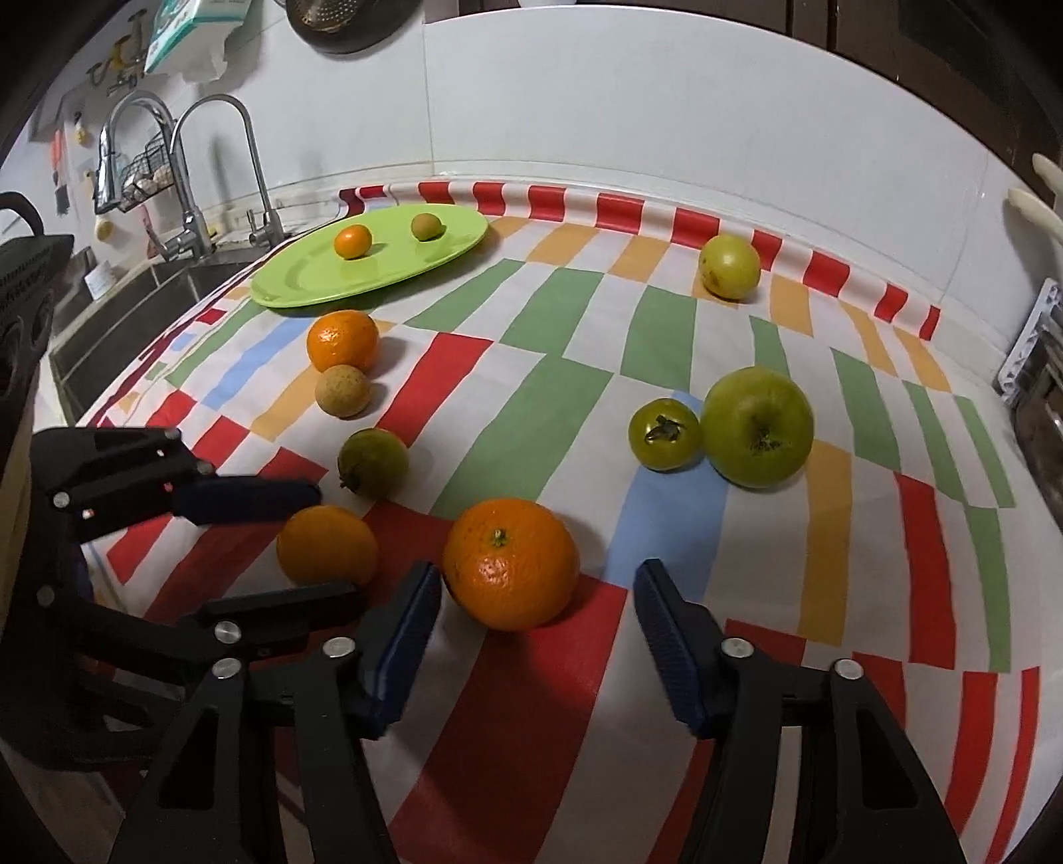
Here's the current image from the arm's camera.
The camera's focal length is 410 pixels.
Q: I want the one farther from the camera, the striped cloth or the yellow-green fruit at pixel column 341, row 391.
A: yellow-green fruit
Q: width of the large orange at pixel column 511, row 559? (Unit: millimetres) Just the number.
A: 40
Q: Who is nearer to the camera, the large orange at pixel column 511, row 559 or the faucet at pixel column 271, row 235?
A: large orange
